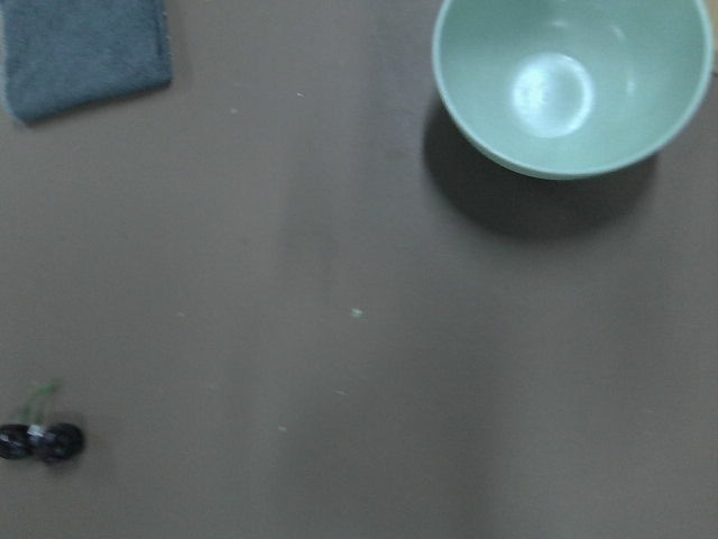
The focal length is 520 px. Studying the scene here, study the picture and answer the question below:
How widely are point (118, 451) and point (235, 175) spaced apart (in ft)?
0.63

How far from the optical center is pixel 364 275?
32.0 cm

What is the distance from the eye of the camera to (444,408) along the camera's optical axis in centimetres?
30.3

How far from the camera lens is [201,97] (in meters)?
0.35

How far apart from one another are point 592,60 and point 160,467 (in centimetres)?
36.1

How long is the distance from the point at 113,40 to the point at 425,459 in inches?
13.54

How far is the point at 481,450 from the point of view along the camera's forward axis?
0.975ft

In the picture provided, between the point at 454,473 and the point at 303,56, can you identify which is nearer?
the point at 454,473

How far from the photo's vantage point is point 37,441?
1.062ft

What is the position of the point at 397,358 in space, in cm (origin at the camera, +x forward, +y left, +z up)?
(31.1, -2.2, -5.4)

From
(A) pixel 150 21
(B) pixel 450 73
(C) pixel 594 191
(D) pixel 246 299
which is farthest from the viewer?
(A) pixel 150 21

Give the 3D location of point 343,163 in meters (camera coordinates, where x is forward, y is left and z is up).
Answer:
(0.331, 0.011, 0.067)

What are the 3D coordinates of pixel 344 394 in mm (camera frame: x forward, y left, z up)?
(313, 9, -77)

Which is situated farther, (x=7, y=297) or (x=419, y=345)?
(x=7, y=297)

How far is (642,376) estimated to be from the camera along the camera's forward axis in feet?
0.95

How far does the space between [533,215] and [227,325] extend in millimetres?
201

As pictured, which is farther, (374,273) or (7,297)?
(7,297)

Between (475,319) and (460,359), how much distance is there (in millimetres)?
25

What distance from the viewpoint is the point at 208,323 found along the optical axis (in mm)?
333

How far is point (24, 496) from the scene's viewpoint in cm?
33.9

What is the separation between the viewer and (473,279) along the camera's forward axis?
12.17 inches

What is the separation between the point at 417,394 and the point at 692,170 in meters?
0.20

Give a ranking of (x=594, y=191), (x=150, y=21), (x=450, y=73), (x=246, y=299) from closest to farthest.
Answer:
(x=450, y=73)
(x=594, y=191)
(x=246, y=299)
(x=150, y=21)
